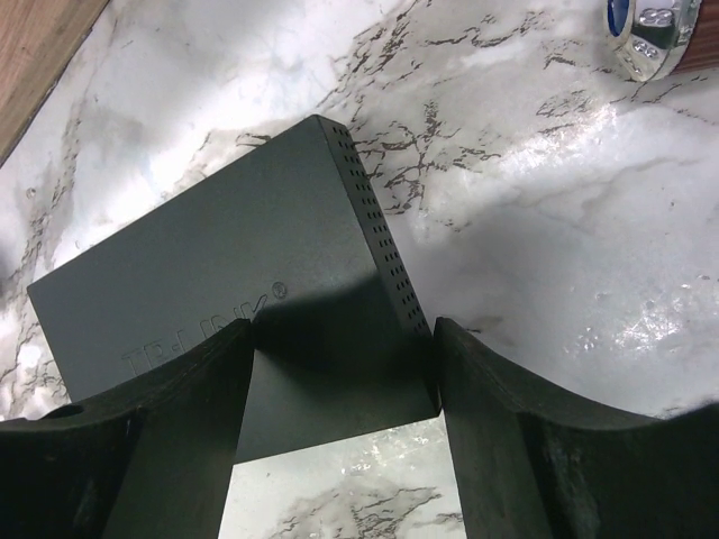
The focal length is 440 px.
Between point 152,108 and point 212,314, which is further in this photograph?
point 152,108

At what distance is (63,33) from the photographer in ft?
0.609

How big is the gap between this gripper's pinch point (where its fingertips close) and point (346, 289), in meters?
0.019

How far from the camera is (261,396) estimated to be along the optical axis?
154 mm

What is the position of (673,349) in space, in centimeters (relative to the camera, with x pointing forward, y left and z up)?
(13.0, -9.2, -2.3)

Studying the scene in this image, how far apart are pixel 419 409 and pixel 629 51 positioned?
109 mm

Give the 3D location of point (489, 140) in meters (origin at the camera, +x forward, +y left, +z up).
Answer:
(0.140, -0.040, 0.042)

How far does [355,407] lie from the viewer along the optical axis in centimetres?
14.2

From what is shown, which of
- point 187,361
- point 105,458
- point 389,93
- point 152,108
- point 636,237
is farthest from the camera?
point 152,108

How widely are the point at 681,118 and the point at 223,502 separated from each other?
0.162 meters

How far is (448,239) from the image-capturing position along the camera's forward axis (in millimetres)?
149

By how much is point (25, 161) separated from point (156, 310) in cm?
12.6

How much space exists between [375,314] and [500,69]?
0.279ft

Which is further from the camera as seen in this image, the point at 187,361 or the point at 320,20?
the point at 320,20

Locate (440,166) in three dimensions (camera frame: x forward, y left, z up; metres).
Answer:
(0.146, -0.026, 0.035)

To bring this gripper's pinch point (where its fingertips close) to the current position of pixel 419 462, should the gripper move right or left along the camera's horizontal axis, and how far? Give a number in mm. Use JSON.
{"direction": "right", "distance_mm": 27}

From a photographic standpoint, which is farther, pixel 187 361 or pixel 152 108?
pixel 152 108

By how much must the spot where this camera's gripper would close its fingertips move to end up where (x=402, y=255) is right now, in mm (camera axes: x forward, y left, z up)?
(7, -20, 25)

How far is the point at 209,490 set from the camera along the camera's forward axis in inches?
4.14

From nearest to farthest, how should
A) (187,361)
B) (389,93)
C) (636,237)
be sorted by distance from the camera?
(187,361)
(636,237)
(389,93)

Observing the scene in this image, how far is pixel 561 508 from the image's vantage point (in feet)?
0.200

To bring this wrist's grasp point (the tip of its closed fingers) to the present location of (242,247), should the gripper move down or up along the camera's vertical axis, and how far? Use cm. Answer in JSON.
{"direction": "up", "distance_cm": 2.8}

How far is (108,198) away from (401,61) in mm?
146

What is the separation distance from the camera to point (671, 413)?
13.2cm

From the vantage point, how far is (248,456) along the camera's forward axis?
160 mm

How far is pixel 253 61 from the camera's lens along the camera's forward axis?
16.5 cm

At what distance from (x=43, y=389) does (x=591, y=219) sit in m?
0.278
